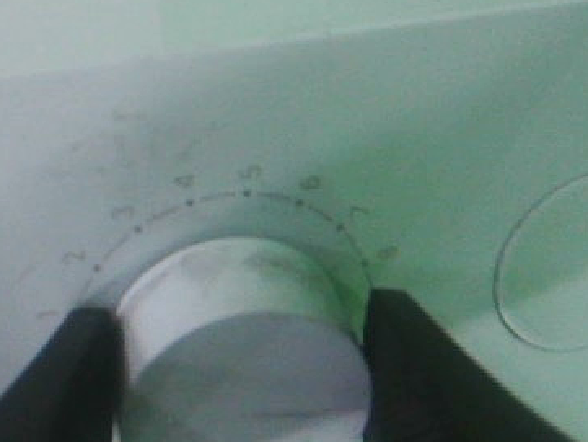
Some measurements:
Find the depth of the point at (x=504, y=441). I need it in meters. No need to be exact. 0.08 m
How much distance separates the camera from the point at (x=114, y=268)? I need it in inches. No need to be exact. 5 in
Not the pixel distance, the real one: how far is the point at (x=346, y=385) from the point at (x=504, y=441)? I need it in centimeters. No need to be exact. 3 cm
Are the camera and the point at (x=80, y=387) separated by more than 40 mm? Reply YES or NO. YES
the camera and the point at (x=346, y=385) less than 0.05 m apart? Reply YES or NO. NO
